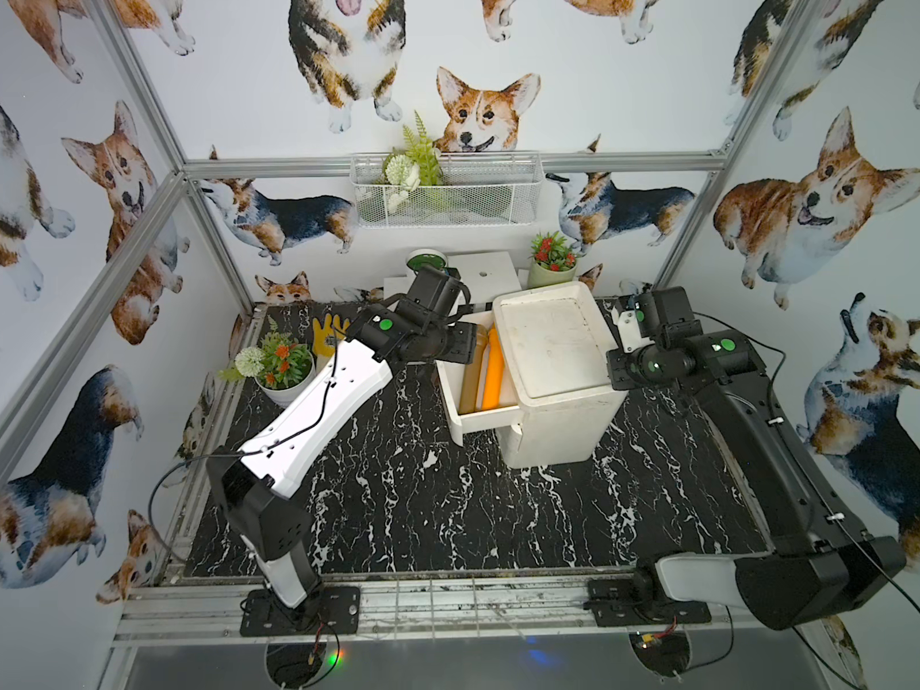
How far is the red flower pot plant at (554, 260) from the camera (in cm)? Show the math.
Edges: (530, 260), (578, 260)
True size ≈ 10.7 cm
Size in pixels = 578 - 530 = 48 px
Focal length ≈ 430 px
Distance from the camera = focal length · true size / size in pixels = 430 · 10.7 / 48 = 95.9 cm
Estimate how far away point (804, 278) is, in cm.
78.7
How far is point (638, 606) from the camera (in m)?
0.73
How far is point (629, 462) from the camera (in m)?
0.93
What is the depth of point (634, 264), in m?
1.19
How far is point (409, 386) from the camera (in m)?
1.06
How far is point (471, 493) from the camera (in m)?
0.89
